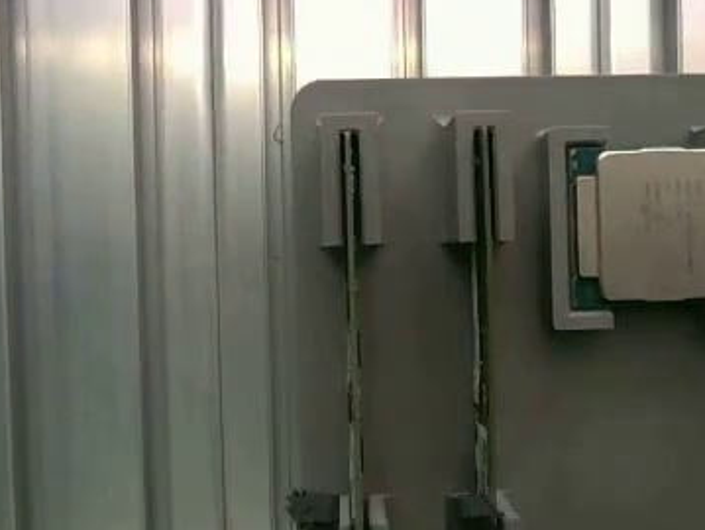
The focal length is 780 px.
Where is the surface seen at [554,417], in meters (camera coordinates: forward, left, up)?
(0.230, -0.061, -0.046)

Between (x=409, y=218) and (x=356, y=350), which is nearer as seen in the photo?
(x=356, y=350)

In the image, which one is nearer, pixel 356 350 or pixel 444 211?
pixel 356 350

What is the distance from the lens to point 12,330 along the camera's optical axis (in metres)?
0.235

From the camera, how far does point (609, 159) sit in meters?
0.217

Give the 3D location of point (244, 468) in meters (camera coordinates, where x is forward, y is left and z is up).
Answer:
(0.237, 0.033, -0.062)

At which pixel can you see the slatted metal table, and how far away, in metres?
(91, 189), 0.235 metres

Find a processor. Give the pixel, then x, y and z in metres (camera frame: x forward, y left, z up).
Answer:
(662, 226), at (0.217, -0.088, 0.011)

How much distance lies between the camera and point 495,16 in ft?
0.778

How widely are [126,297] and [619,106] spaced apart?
159mm

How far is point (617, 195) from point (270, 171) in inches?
4.02

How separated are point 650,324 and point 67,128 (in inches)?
7.30

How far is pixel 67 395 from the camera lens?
0.770 feet

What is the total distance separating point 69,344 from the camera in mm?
235

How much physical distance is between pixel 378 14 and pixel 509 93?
0.047m

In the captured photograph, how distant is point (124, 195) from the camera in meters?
0.235

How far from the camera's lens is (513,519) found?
8.16 inches

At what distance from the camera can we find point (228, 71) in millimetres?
236

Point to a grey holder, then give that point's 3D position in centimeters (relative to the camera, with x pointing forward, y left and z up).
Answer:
(619,446), at (23.1, -8.1, -5.5)
